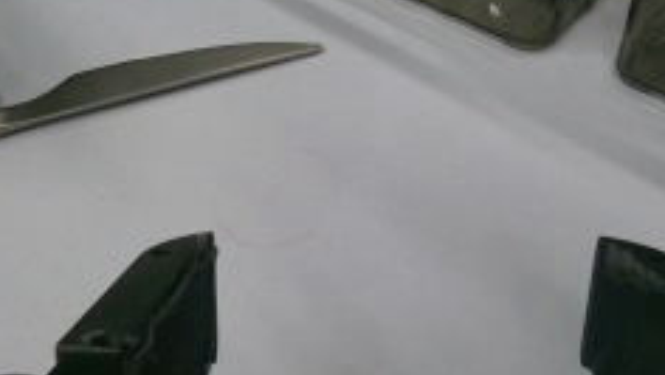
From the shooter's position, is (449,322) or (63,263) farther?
(63,263)

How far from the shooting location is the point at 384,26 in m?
0.234

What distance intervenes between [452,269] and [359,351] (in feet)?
0.112

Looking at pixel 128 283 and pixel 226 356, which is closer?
pixel 128 283

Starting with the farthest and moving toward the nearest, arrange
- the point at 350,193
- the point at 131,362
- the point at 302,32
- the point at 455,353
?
the point at 302,32 > the point at 350,193 > the point at 455,353 > the point at 131,362

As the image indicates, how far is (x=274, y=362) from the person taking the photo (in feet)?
0.513

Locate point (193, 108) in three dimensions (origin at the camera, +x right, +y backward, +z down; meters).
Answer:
(-0.050, -0.222, -0.028)

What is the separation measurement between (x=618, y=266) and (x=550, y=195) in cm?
9.0

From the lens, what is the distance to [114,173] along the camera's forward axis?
20.9cm

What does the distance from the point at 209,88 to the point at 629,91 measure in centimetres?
14.3

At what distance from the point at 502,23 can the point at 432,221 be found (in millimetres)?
80

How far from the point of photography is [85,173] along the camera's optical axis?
21.1 centimetres

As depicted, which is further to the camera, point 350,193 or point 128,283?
point 350,193

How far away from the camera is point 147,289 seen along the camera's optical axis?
7.8cm

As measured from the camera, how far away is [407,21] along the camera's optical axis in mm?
233

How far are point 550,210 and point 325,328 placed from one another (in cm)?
7.2

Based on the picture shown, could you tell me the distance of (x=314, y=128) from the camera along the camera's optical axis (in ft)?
0.678

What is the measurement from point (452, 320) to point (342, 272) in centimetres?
3.3

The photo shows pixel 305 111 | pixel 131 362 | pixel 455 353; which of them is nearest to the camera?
pixel 131 362

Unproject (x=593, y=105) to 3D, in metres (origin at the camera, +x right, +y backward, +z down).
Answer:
(0.082, -0.194, -0.026)

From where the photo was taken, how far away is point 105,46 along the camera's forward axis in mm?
256

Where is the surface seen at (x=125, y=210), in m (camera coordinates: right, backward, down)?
(-0.066, -0.198, 0.007)

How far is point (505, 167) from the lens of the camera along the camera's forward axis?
184mm
